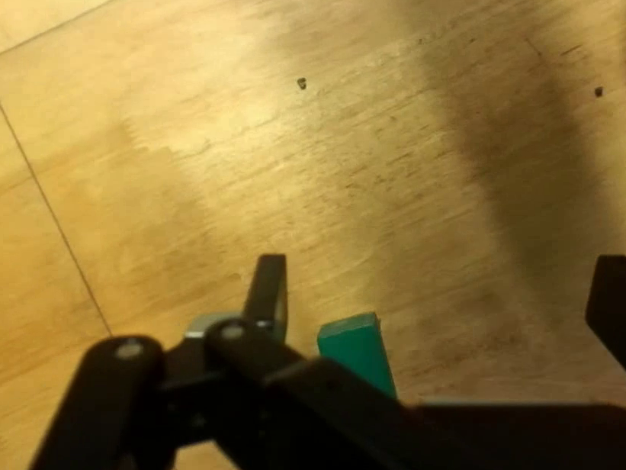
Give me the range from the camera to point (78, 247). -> 12.0 in
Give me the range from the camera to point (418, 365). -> 11.1 in
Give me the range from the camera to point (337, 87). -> 11.5 in
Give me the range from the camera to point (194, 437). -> 4.6 in
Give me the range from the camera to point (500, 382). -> 10.9 in
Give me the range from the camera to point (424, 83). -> 11.3 in
